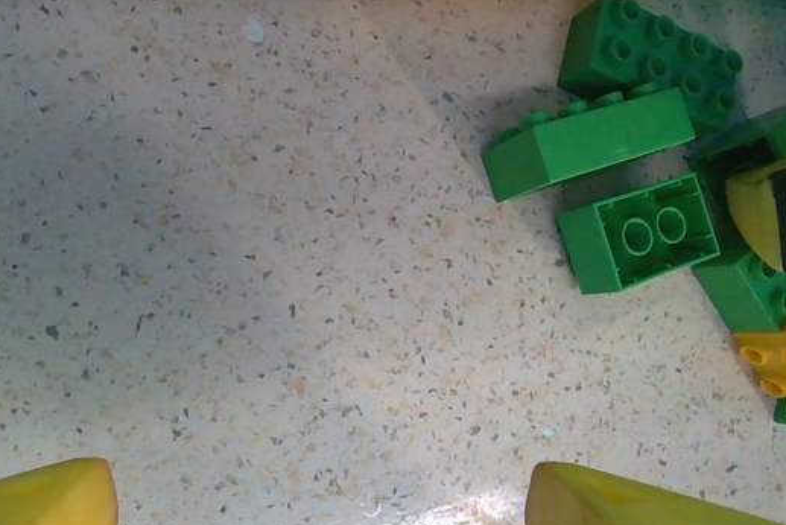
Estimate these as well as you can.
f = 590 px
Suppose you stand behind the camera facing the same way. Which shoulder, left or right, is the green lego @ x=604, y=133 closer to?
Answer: Right.
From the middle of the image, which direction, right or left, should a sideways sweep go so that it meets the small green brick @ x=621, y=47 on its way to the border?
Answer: Right.
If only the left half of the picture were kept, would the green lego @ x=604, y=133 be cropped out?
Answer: Yes.
